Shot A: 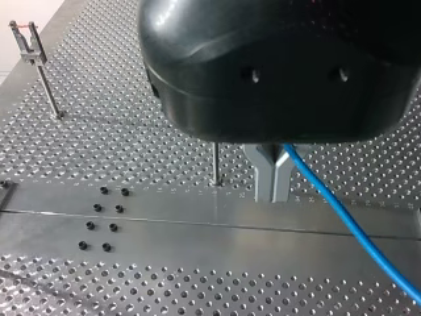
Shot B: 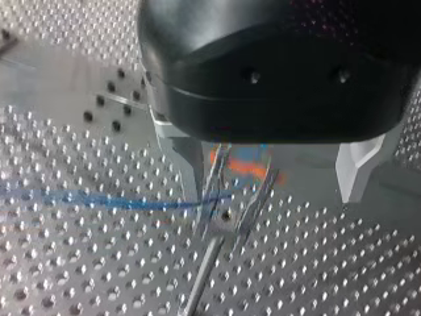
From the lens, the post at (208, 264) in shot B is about 0.252 m away.
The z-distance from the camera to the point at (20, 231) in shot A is 0.544 m.
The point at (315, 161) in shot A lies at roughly 0.617 m from the camera.
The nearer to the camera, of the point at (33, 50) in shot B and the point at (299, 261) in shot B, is the point at (299, 261) in shot B.
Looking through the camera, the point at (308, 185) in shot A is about 0.583 m away.
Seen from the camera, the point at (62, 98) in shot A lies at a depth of 0.737 m.
